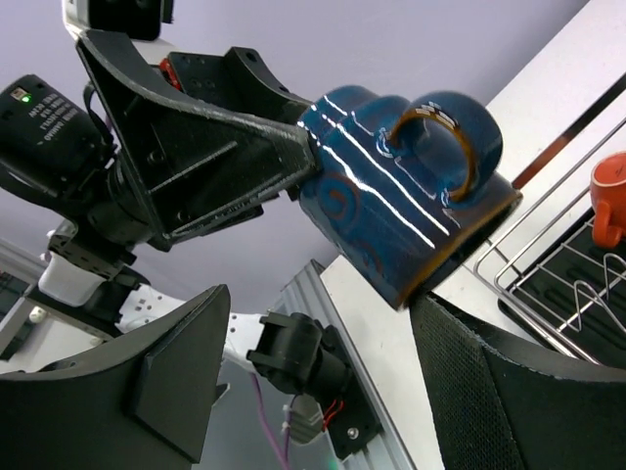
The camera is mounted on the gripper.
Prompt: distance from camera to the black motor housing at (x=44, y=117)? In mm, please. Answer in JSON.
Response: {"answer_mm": 231}

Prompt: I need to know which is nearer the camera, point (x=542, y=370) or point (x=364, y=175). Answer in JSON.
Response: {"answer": "point (x=542, y=370)"}

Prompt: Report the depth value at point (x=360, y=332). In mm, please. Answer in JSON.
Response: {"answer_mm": 584}

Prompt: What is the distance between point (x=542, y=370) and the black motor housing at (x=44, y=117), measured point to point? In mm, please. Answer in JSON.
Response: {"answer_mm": 282}

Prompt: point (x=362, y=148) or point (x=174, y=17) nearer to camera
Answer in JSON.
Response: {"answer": "point (x=362, y=148)"}

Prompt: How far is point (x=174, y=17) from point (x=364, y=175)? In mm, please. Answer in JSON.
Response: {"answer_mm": 549}

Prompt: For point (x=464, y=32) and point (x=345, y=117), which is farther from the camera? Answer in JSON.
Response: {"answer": "point (x=464, y=32)"}

